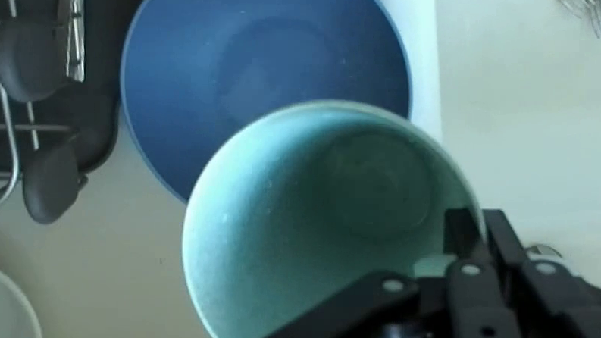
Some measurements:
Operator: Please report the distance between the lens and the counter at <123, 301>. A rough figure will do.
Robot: 46 cm.
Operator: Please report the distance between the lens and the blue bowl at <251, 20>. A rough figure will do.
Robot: 38 cm.
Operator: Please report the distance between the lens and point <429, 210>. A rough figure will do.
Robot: 26 cm.
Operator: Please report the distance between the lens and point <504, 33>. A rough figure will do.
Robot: 53 cm.
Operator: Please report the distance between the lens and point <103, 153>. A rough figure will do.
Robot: 40 cm.
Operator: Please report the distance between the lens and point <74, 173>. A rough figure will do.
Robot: 33 cm.
